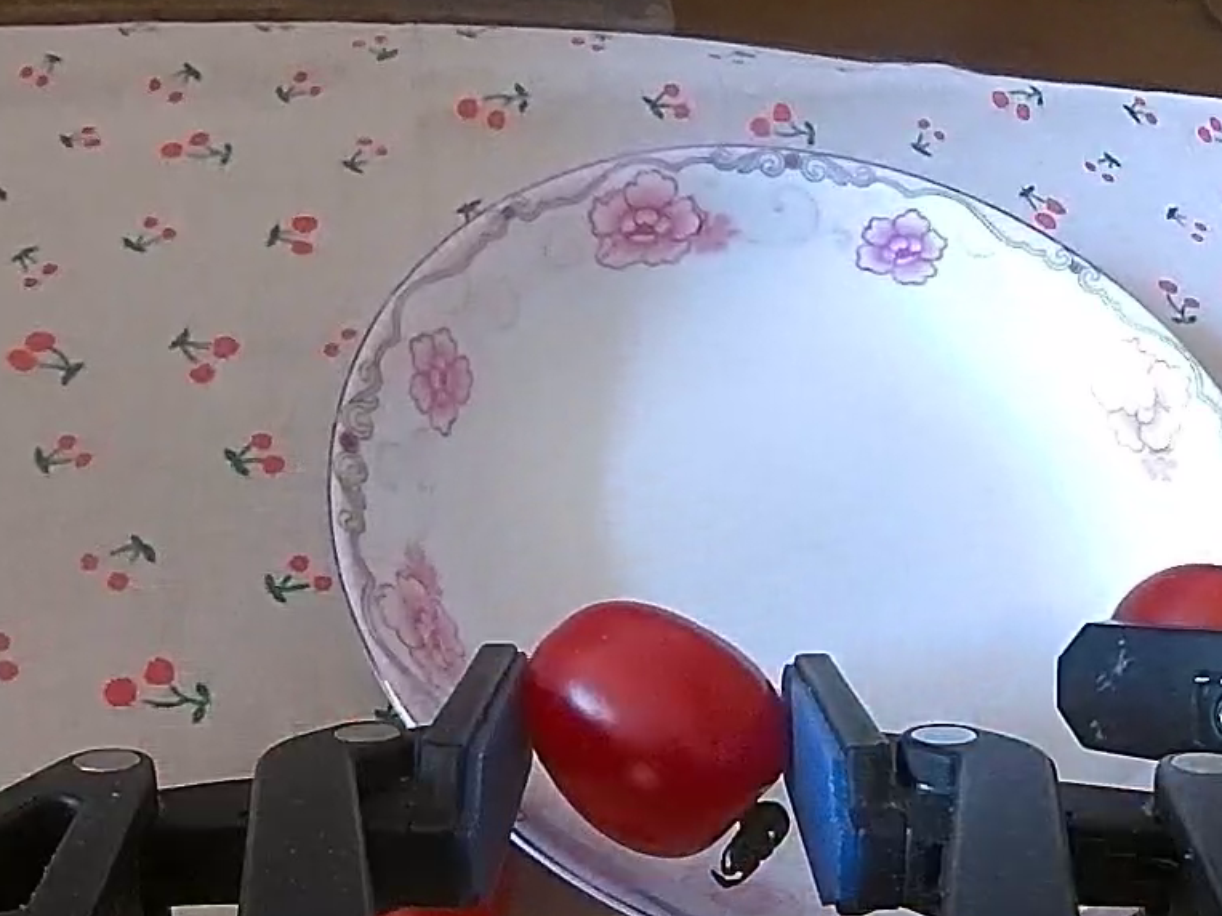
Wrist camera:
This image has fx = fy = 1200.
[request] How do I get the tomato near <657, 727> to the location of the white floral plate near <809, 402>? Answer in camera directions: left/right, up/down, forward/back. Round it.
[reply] Right by 3 centimeters, up by 4 centimeters, forward by 12 centimeters
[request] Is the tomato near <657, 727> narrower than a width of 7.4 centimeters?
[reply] Yes
